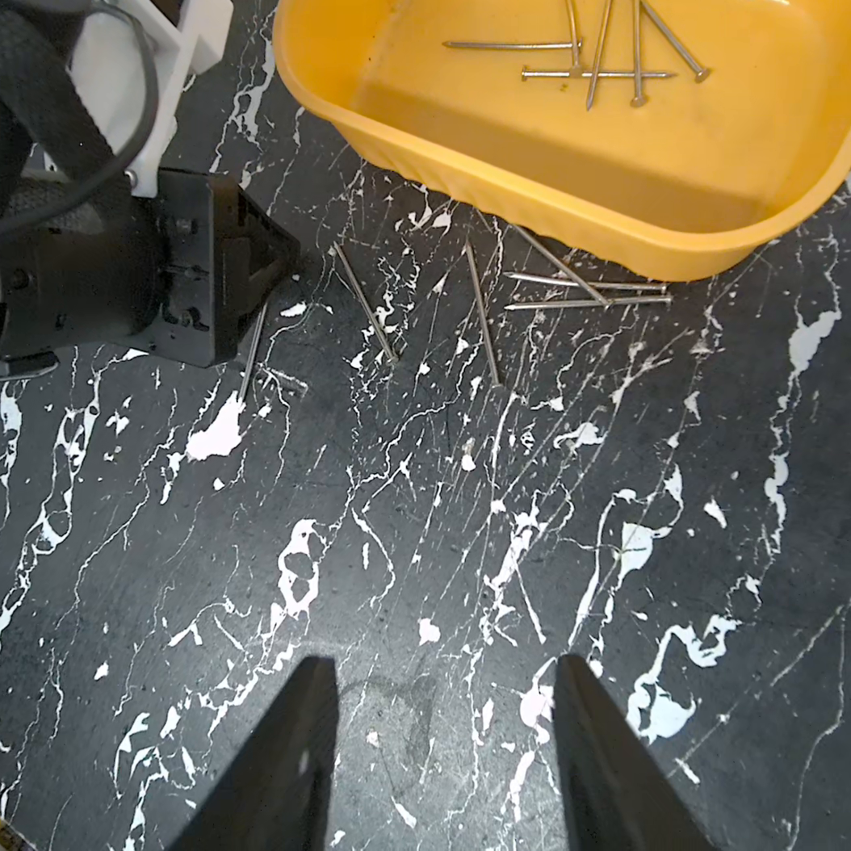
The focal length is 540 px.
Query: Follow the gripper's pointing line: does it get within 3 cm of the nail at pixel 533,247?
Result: No
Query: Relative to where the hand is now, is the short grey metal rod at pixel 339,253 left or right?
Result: left
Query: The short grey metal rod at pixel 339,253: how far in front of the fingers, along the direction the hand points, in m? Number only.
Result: 0.229
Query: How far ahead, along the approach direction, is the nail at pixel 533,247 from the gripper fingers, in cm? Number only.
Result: 20.4
